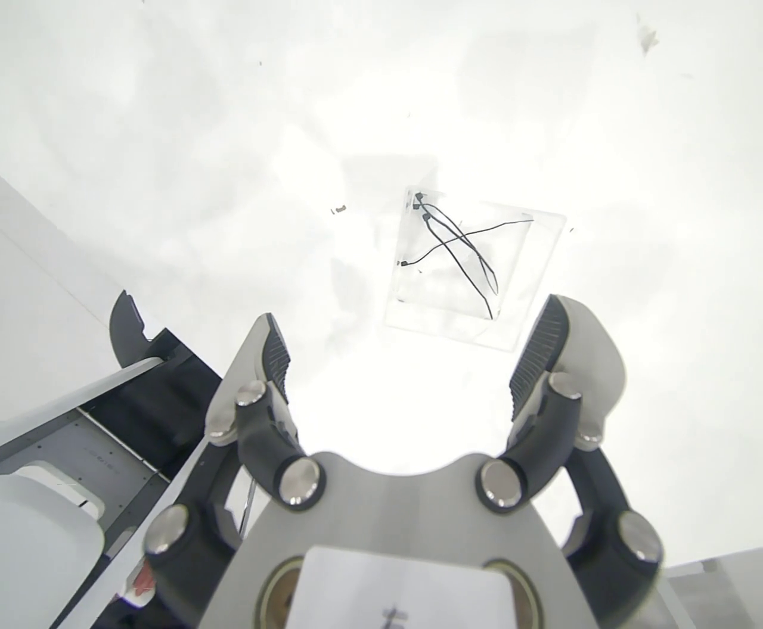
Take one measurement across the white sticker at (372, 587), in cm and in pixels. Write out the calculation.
Actual span ≈ 3.5 cm
Opposite edges: (297, 587), (510, 587)
Span in the image = 510 - 297 = 213 px
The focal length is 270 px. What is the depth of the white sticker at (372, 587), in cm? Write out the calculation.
Depth = focal length × actual span / span in the image = 270 × 3.5 / 213 = 4.4 cm
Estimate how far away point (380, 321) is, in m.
0.233
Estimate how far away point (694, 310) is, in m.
0.200
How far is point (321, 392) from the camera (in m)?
0.268
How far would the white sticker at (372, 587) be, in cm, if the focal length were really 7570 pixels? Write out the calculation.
Depth = focal length × actual span / span in the image = 7570 × 3.5 / 213 = 124.4 cm
